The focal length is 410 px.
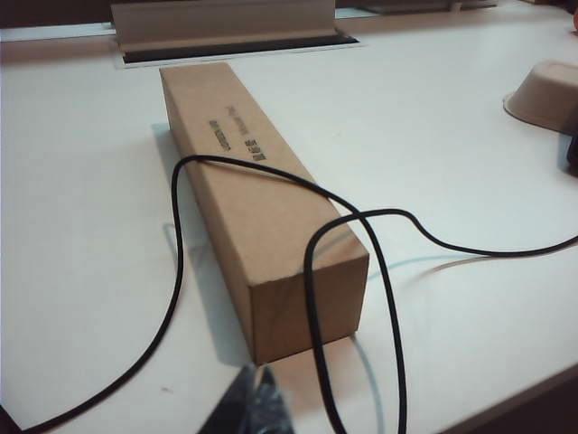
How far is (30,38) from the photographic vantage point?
62.9 centimetres

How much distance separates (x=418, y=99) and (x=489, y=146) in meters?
0.126

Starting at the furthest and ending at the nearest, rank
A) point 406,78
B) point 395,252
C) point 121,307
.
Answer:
point 406,78
point 395,252
point 121,307

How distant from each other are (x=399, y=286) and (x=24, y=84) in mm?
509

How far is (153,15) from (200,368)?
58.2 cm

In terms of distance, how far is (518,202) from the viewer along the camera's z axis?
0.366m

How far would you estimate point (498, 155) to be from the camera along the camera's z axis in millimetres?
428

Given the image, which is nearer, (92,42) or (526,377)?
(526,377)

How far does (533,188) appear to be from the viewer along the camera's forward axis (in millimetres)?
384

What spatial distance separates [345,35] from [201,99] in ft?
1.551

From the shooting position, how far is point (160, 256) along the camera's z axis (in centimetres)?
29.4

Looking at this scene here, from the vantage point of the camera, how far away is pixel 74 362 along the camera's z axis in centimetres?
22.9

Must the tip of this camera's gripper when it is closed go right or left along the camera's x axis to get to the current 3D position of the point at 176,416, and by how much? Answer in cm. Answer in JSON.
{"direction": "left", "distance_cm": 5.2}

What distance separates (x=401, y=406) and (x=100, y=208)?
0.265 metres

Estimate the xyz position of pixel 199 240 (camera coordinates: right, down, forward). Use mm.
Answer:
(-73, 17, 308)

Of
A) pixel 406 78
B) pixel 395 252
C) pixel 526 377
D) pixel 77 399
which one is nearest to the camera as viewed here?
pixel 77 399

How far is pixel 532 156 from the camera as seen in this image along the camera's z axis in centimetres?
43.0

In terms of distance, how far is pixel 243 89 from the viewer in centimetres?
36.5

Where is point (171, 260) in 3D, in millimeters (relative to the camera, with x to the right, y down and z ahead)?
(-89, 30, 292)

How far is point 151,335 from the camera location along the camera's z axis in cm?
24.4

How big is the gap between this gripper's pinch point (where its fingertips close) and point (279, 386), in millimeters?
139

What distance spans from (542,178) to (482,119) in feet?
0.403

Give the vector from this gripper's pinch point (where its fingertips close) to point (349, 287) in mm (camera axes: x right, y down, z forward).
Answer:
(38, -1, 126)

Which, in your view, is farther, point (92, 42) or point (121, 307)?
point (92, 42)

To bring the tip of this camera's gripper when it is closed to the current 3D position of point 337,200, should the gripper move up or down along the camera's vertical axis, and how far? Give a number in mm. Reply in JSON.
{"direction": "up", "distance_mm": 48}

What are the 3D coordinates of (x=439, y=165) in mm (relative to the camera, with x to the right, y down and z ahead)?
(141, -52, 408)

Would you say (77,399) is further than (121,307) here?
No
